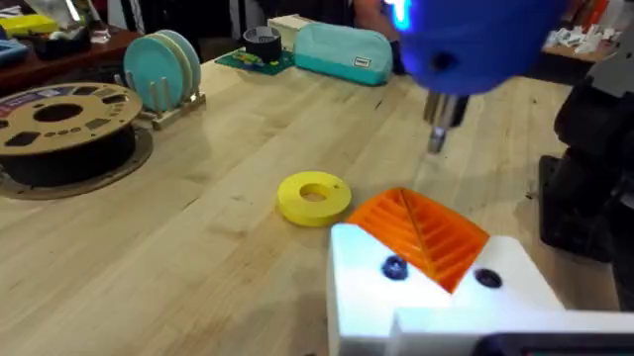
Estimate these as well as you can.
[request] How wide does the teal case measure?
[reply] approximately 10.3 cm
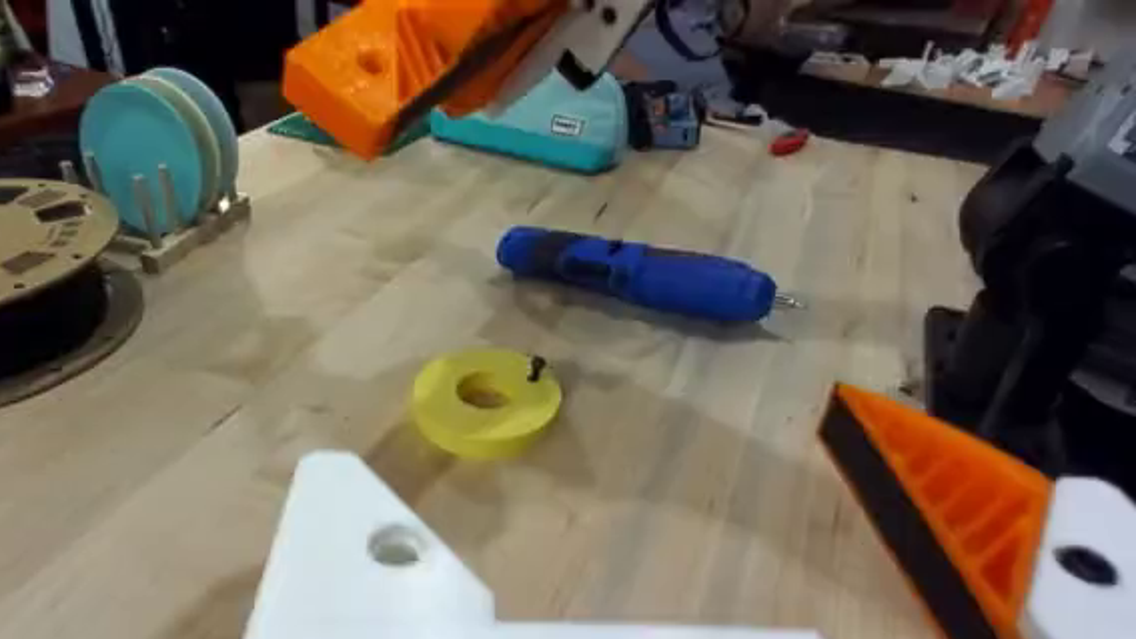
[request] How wide does the blue screwdriver measure?
[reply] approximately 4.2 cm
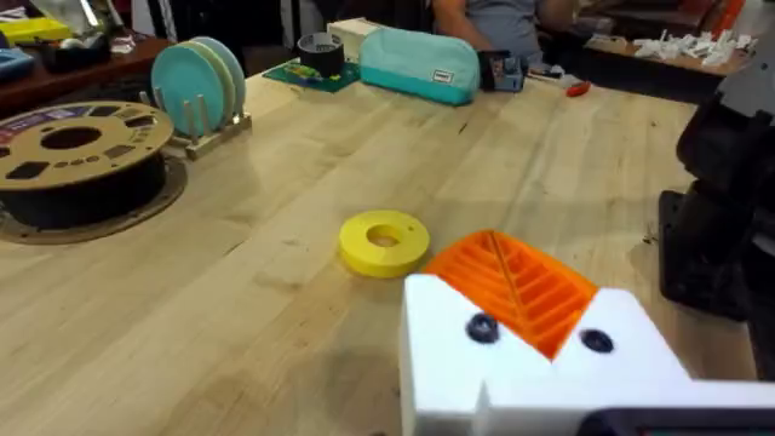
[request] How wide does the teal pouch measure?
[reply] approximately 10.2 cm
